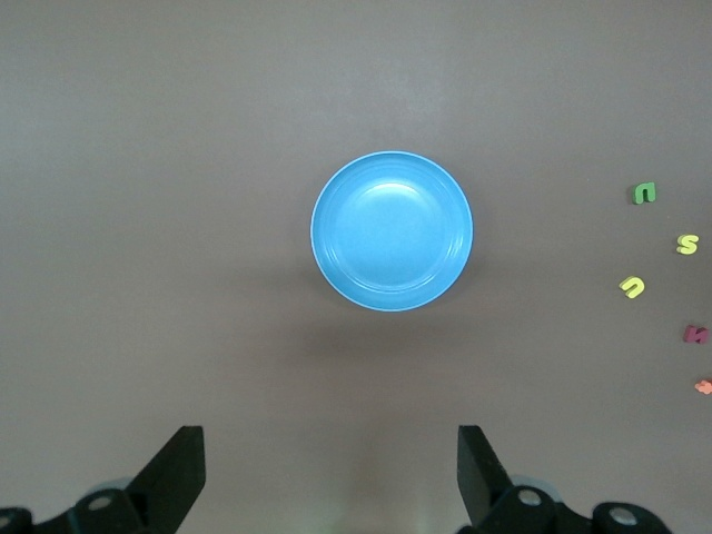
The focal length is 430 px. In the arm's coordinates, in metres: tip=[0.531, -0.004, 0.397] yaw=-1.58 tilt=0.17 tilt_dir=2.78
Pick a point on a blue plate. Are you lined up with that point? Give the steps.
Blue plate: at (392, 217)
Where the gripper would land: (369, 242)
Offset right in the picture ≈ 0.029 m
Offset up in the picture ≈ 0.031 m
Picture right, in the arm's axes = (cos(yaw), sin(yaw)) = (cos(-1.58), sin(-1.58)) = (-0.009, -1.000)
Picture up, in the arm's axes = (-sin(yaw), cos(yaw)) = (1.000, -0.009)
Move = offset right × picture right + offset up × picture up = 0.029 × (-0.009, -1.000) + 0.031 × (1.000, -0.009) = (0.031, -0.029) m
Target = tip + move = (0.531, -0.004) + (0.031, -0.029) = (0.562, -0.033) m
Distance to move = √(0.031² + (-0.029)²) = 0.042 m
Lined up (within 0.02 m)? 0.042 ≥ 0.02, so no
